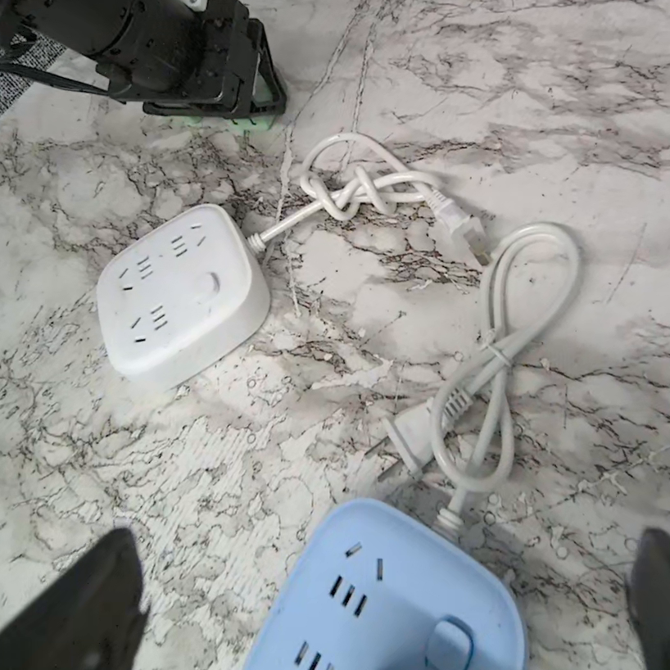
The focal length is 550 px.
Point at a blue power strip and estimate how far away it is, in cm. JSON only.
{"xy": [393, 594], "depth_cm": 22.3}
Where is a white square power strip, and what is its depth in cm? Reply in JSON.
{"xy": [180, 296], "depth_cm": 34.2}
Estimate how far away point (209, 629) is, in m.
0.27
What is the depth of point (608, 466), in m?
0.26
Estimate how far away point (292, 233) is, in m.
0.39
